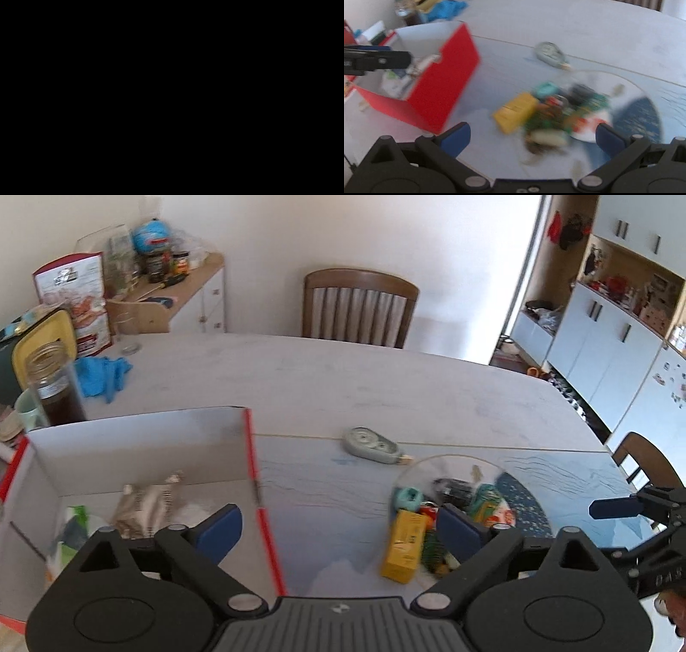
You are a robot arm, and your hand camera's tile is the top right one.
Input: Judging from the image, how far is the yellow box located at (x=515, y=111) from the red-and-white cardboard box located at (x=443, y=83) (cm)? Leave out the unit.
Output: 14.4
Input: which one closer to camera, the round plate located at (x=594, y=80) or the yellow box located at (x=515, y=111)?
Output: yellow box
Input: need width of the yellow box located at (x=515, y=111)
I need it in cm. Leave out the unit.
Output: 4.2
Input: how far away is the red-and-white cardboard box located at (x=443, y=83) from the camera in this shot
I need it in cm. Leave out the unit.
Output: 32.6
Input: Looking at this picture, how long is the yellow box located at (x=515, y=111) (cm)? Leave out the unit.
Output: 7.4
